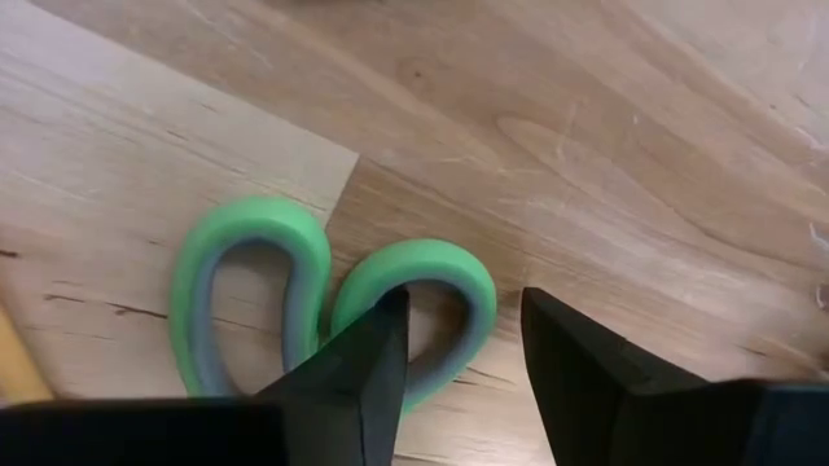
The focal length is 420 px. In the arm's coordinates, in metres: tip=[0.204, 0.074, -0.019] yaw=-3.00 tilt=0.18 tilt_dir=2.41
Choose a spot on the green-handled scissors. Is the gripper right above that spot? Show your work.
Green-handled scissors: pixel (261, 219)
Spot straight below the gripper: (462, 304)
Gap right in the picture: about -0.045 m
Gap up in the picture: about 0.029 m
Picture right, in the arm's axes = (cos(yaw), sin(yaw)) = (cos(-3.00), sin(-3.00)) = (-0.990, -0.141)
Picture up, in the arm's axes = (-sin(yaw), cos(yaw)) = (0.141, -0.990)
Move = gap right * picture right + gap up * picture up = -0.045 * (-0.990, -0.141) + 0.029 * (0.141, -0.990) = (0.049, -0.022) m
Target = tip + move = (0.204, 0.074) + (0.049, -0.022) = (0.253, 0.052) m
Length of the move = sqrt(0.049^2 + (-0.022)^2) = 0.054 m
Lined up (within 0.02 m)? 0.054 >= 0.02, so no
